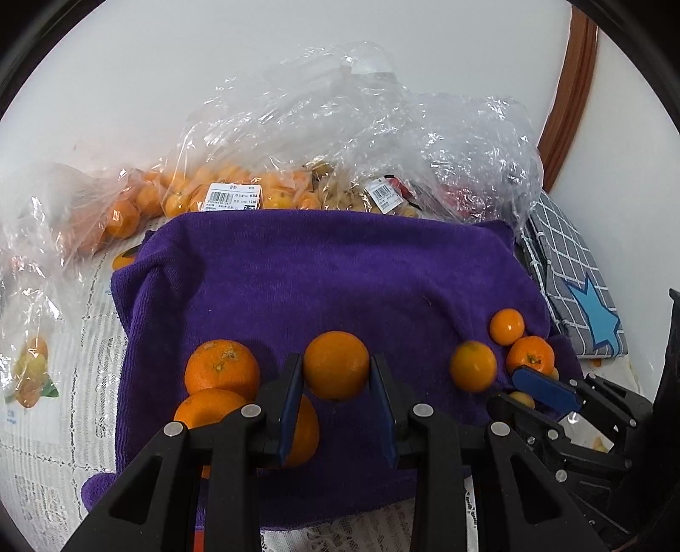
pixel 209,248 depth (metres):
0.191
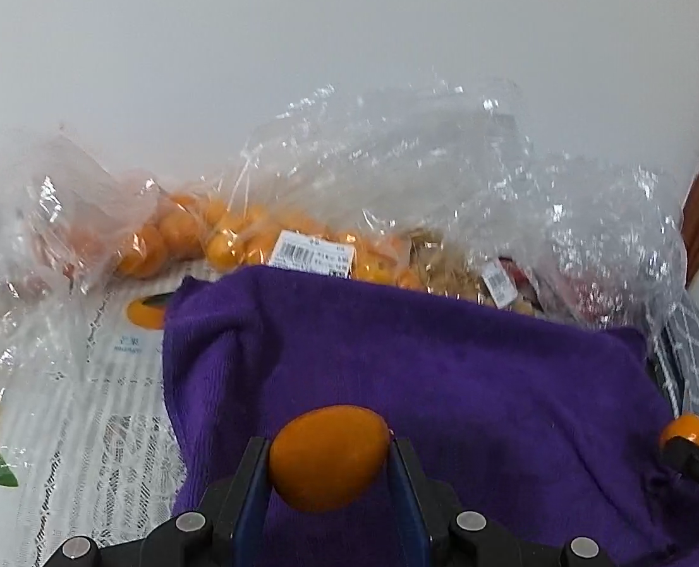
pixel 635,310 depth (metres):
0.321
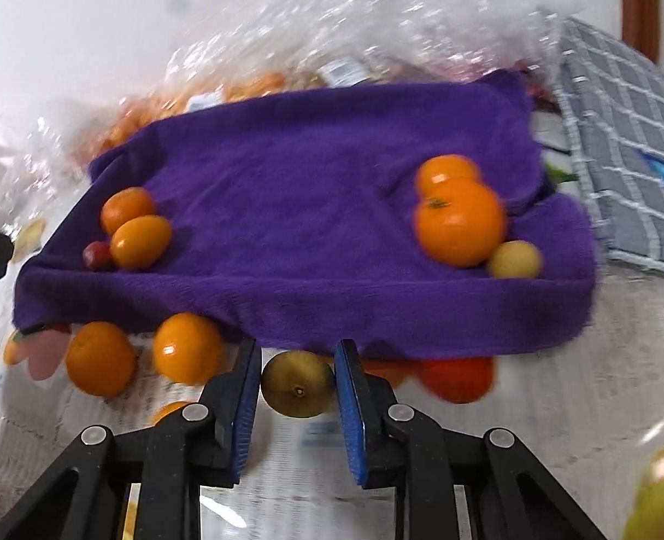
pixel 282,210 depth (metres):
0.207
